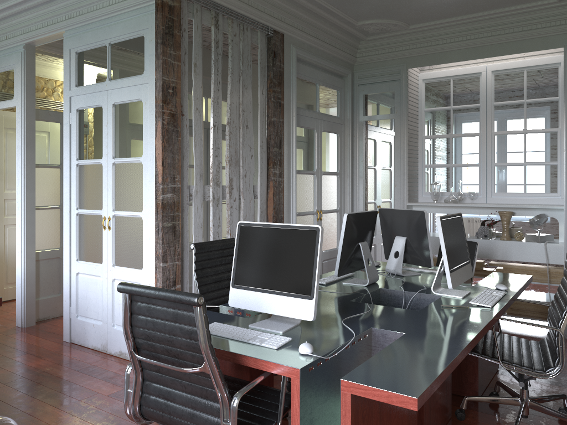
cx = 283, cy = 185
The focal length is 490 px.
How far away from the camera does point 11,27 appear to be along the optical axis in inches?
188

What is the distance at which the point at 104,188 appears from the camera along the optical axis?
4070 mm

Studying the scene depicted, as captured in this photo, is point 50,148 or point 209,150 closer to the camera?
point 50,148

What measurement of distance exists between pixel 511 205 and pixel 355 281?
2.27 m

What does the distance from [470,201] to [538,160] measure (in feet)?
2.53

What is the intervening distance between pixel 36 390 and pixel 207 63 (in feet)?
12.5

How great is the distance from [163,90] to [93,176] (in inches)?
52.5

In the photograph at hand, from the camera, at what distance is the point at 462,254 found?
3.05 m

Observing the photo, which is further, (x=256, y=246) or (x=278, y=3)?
(x=278, y=3)

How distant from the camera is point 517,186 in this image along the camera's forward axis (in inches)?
198

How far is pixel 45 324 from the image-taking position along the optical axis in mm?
4913

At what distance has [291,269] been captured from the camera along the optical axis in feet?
7.31

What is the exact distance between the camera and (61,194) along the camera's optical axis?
5231 millimetres

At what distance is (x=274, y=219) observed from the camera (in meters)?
4.36

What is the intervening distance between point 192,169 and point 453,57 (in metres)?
3.67

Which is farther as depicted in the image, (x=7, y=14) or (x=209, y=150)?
(x=209, y=150)

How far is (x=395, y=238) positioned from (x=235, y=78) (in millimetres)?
1794

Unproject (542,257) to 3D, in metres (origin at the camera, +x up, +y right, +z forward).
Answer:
(-0.68, 2.42, 4.58)

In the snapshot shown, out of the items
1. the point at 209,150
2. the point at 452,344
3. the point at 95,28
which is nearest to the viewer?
the point at 452,344

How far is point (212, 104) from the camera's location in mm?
3767

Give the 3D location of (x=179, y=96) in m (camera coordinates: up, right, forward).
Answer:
(0.62, -0.73, 3.42)

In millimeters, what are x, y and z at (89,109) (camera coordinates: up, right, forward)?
(652, -1662, 4211)

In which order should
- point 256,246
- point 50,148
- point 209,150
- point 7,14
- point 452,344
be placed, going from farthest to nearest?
point 209,150, point 50,148, point 7,14, point 256,246, point 452,344
